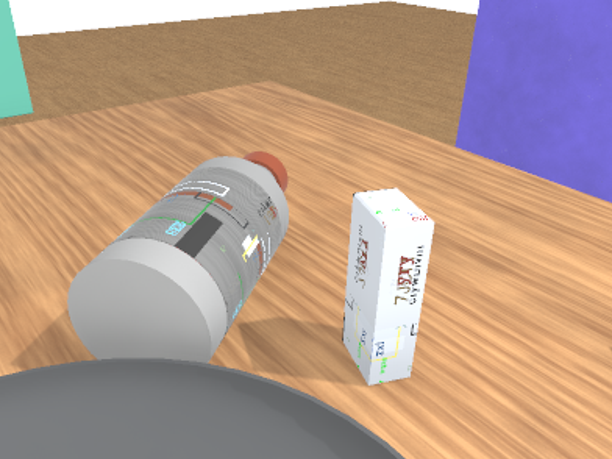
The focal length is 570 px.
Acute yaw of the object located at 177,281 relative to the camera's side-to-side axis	76°
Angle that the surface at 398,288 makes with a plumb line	0°
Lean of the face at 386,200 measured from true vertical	90°
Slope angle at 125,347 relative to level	90°
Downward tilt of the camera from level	28°
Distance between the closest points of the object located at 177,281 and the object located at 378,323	38 millimetres
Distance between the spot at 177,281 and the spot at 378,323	71 millimetres
